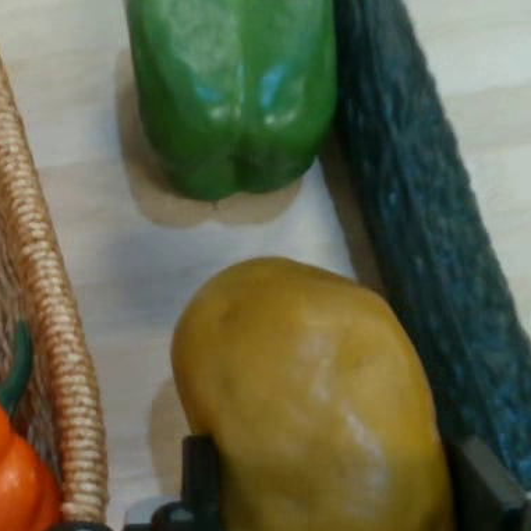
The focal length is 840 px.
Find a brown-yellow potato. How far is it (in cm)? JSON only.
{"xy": [314, 425], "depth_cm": 16.7}
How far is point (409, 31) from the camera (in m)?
0.29
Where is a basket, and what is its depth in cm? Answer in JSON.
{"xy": [56, 318], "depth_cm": 22.0}
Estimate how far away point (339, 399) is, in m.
0.17
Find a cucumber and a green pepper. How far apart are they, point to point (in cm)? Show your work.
Cucumber: pixel (445, 262), depth ~ 26.0 cm
Green pepper: pixel (233, 87), depth ~ 26.3 cm
Difference across the image ~ 8.5 cm
Depth difference = 26.3 - 26.0 = 0.3 cm
Distance = sqrt(difference across the image**2 + depth difference**2) = sqrt(8.5**2 + 0.3**2) = 8.5 cm
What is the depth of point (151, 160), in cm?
31.8
